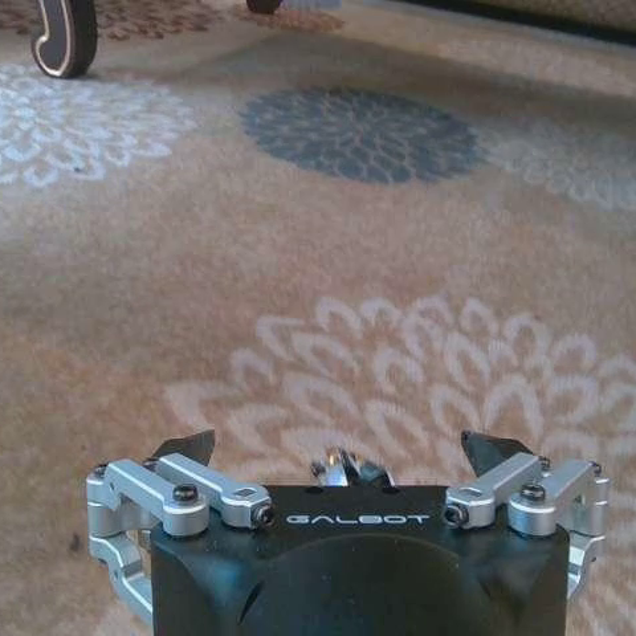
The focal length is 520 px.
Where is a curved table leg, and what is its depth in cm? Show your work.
Pixel: (62, 33)
Endpoints: (36, 39), (97, 39)
Apparent span = 97 - 36 = 61 px
Real span ≈ 9.2 cm
Distance from the camera = focal length · real span / apparent span = 520 · 9.2 / 61 = 78.4 cm
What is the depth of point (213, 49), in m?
1.039
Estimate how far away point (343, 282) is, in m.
0.487
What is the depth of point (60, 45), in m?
0.795
